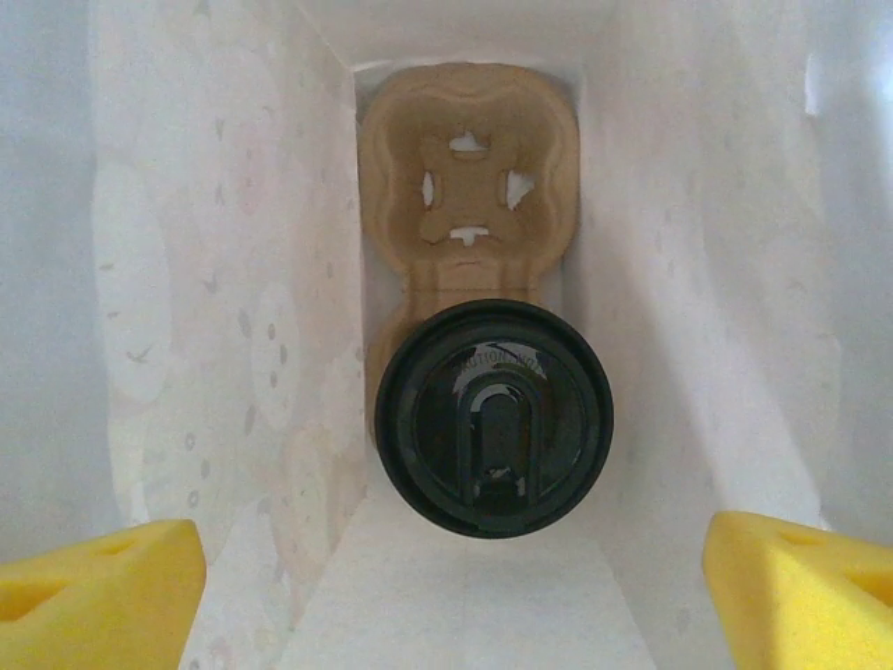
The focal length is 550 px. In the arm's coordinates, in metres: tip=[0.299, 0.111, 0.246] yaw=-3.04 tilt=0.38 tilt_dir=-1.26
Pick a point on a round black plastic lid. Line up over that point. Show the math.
Round black plastic lid: pixel (494, 419)
Spot straight below the gripper: (475, 417)
Gap right in the picture ≈ 0.006 m
Gap up in the picture ≈ -0.001 m
Picture right, in the arm's axes = (cos(yaw), sin(yaw)) = (cos(-3.04), sin(-3.04)) = (-0.995, -0.101)
Picture up, in the arm's axes = (-sin(yaw), cos(yaw)) = (0.101, -0.995)
Move = gap right × picture right + gap up × picture up = 0.006 × (-0.995, -0.101) + (-0.001) × (0.101, -0.995) = (-0.006, 0.000) m
Target = tip + move = (0.299, 0.111) + (-0.006, 0.000) = (0.293, 0.111) m
Length of the move = √((-0.006)² + 0.000²) = 0.006 m
Already lined up (within 0.02 m)? 0.006 < 0.02, so yes
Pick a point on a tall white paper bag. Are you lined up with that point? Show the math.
Tall white paper bag: pixel (211, 349)
Spot straight below the gripper: (475, 417)
Gap right in the picture ≈ -0.065 m
Gap up in the picture ≈ 0.031 m
Picture right, in the arm's axes = (cos(yaw), sin(yaw)) = (cos(-3.04), sin(-3.04)) = (-0.995, -0.101)
Picture up, in the arm's axes = (-sin(yaw), cos(yaw)) = (0.101, -0.995)
Move = gap right × picture right + gap up × picture up = -0.065 × (-0.995, -0.101) + 0.031 × (0.101, -0.995) = (0.068, -0.024) m
Target = tip + move = (0.299, 0.111) + (0.068, -0.024) = (0.367, 0.087) m
Length of the move = √(0.068² + (-0.024)²) = 0.072 m
Lined up (within 0.02 m)? 0.072 ≥ 0.02, so no
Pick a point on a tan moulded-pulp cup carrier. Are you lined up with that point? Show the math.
Tan moulded-pulp cup carrier: pixel (469, 180)
Spot straight below the gripper: (475, 417)
Gap right in the picture ≈ -0.006 m
Gap up in the picture ≈ 0.108 m
Picture right, in the arm's axes = (cos(yaw), sin(yaw)) = (cos(-3.04), sin(-3.04)) = (-0.995, -0.101)
Picture up, in the arm's axes = (-sin(yaw), cos(yaw)) = (0.101, -0.995)
Move = gap right × picture right + gap up × picture up = -0.006 × (-0.995, -0.101) + 0.108 × (0.101, -0.995) = (0.017, -0.107) m
Target = tip + move = (0.299, 0.111) + (0.017, -0.107) = (0.316, 0.004) m
Length of the move = √(0.017² + (-0.107)²) = 0.108 m
Lined up (within 0.02 m)? 0.108 ≥ 0.02, so no
